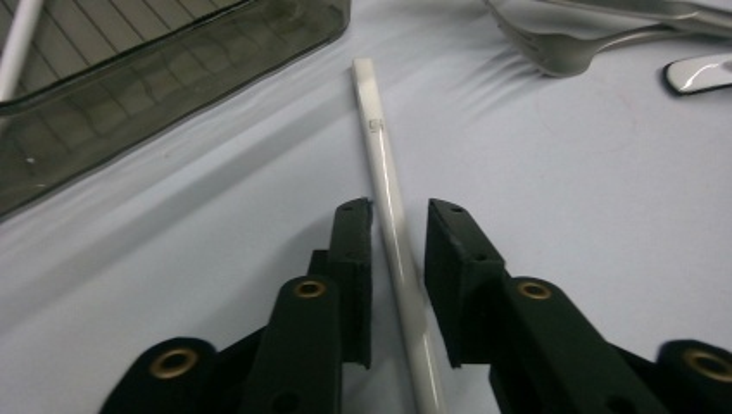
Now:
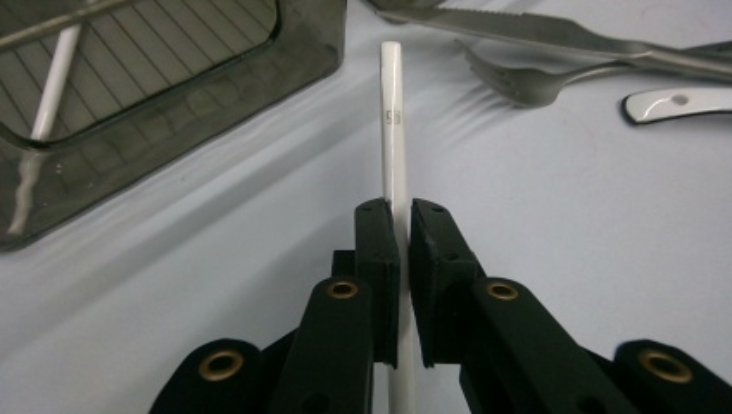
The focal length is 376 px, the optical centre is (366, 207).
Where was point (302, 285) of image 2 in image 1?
hidden
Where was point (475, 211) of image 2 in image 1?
[502, 192]
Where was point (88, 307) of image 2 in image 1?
[57, 305]
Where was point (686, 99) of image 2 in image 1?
out of view
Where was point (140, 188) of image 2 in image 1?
[118, 167]
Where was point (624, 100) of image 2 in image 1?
[665, 68]
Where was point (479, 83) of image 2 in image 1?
[503, 49]
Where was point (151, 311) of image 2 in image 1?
[130, 308]
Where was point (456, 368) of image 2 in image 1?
[485, 368]
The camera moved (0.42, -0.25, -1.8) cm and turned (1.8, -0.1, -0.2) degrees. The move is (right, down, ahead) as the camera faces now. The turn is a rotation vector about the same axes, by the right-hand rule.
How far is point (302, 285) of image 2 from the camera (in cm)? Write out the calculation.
Match in image 1: hidden, so can't triangulate
Depth by eye ≈ 12.8 cm
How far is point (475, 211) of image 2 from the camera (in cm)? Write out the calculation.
Match in image 1: (502, 192)
Lens distortion: small
With the camera's turn undone = (502, 192) rotated by (-1.8, 0.1, 0.2) degrees = (503, 204)
Parallax in x = 503 - 475 = 28 px
Pixels from centre = 503 - 366 = 137 px
Depth = (focal length * move right - pixels from centre * move ahead) / parallax = (376 * 0.42 - 137 * (-1.8)) / 28 = (157.92 - (-246.6)) / 28 = 404.52 / 28 = 14.4 cm
